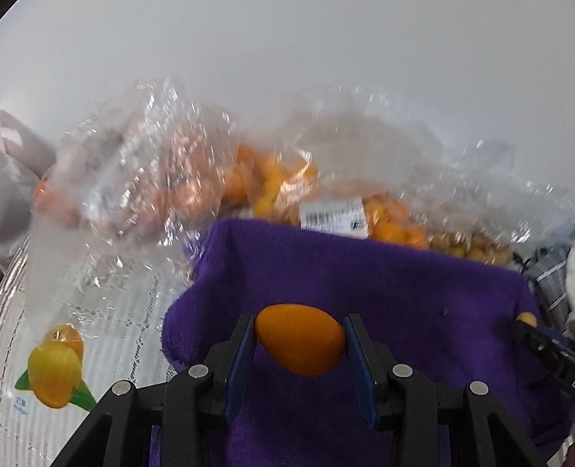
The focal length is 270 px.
What's the range from the camera to point x=279, y=205?
Options: 21.3 centimetres | 35.1 centimetres
21.3 centimetres
distance camera point x=312, y=434
Options: 6.4 centimetres | 12.0 centimetres
12.0 centimetres
I need to know: is point x=425, y=121 nearer the camera than point x=128, y=128 is?
Options: Yes | No
No
If I'm looking through this camera, how far away is point x=251, y=92?
Options: 11.7 centimetres | 50.3 centimetres | 104.4 centimetres | 24.2 centimetres
24.2 centimetres
How far into the scene is point x=228, y=190, counting from the camera?
Options: 12.9 centimetres | 20.4 centimetres
20.4 centimetres
